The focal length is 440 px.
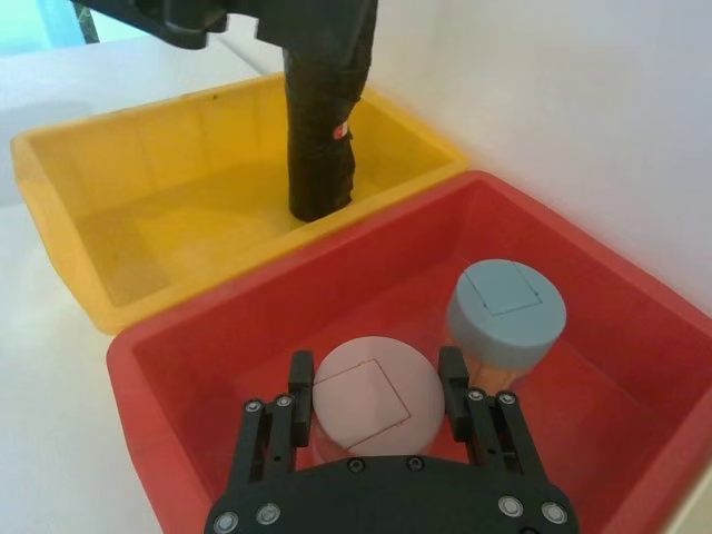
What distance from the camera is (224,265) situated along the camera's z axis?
0.21m

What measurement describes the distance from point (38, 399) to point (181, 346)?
0.10m

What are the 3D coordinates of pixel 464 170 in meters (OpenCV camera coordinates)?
(0.071, -0.063, 0.288)

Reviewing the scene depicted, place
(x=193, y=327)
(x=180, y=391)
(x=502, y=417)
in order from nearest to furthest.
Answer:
1. (x=502, y=417)
2. (x=193, y=327)
3. (x=180, y=391)

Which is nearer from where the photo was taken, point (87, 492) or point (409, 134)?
point (87, 492)

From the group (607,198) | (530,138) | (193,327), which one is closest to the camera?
(193,327)

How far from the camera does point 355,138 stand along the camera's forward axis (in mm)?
365

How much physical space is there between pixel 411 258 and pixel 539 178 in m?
0.10

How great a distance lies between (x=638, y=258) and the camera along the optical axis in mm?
258

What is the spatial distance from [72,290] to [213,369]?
75 mm

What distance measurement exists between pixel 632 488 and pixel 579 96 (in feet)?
0.66

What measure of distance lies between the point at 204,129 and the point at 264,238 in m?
0.10

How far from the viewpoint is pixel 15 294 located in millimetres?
276

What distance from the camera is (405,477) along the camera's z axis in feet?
0.35

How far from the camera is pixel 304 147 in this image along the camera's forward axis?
0.960 feet

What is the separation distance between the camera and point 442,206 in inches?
10.79

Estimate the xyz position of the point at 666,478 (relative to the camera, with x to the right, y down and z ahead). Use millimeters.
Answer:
(114, 78, 160)

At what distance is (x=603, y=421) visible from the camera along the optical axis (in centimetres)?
24.9

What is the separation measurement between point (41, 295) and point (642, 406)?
37.5 cm

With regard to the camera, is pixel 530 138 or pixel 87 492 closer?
pixel 87 492

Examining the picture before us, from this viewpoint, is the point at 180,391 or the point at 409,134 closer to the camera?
the point at 180,391

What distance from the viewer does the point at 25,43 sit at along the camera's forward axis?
1784 millimetres

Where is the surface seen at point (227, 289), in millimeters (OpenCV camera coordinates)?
(-60, 11, 203)
